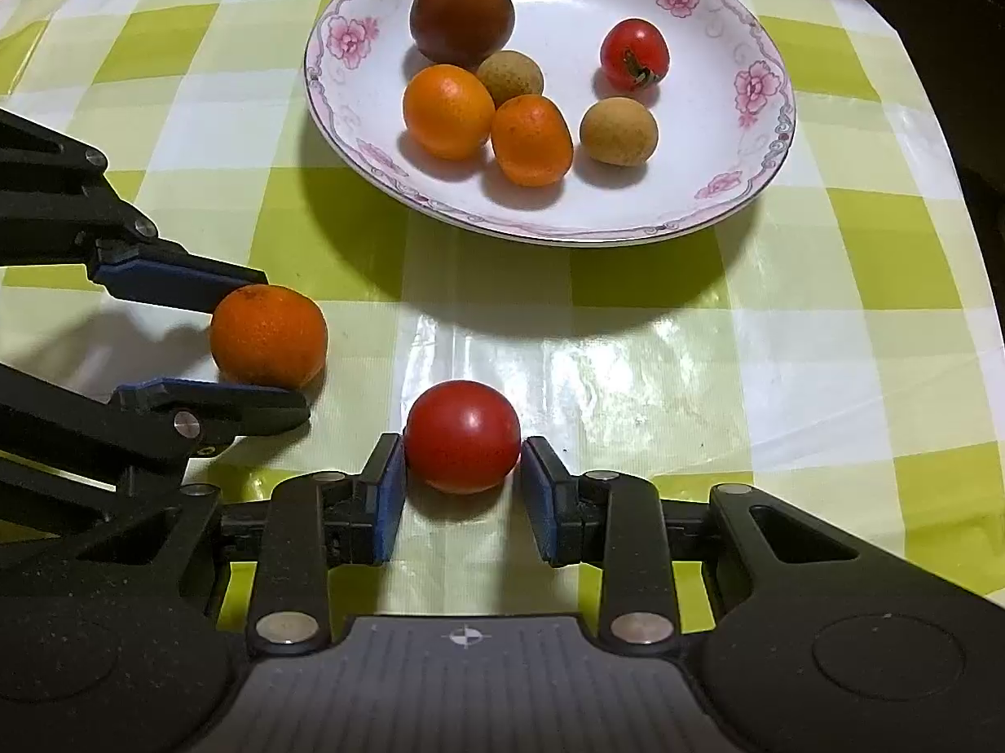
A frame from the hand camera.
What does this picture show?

Two robotic grippers are holding small round produce on a checked tablecloth, next to a floral-rimmed plate with more fruit on it.

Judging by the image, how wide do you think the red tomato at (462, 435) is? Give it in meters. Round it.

0.03

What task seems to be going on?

Picking up or placing small fruits with grippers.

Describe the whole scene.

Two black grippers with blue pads reach over a table covered by a green and white checked cloth, one around a shiny red tomato-like item and the other around a small orange fruit. Behind them is a white plate with a pink floral rim, holding several small round fruits in orange, red, tan and dark brownish red.

